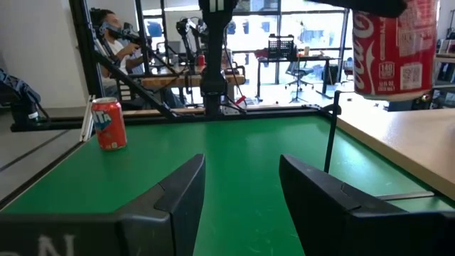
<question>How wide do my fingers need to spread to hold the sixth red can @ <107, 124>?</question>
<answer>Roughly 66 millimeters.</answer>
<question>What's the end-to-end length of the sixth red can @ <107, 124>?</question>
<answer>My estimate is 130 millimeters.</answer>
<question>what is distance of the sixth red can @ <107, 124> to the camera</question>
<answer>Roughly 553 millimeters.</answer>
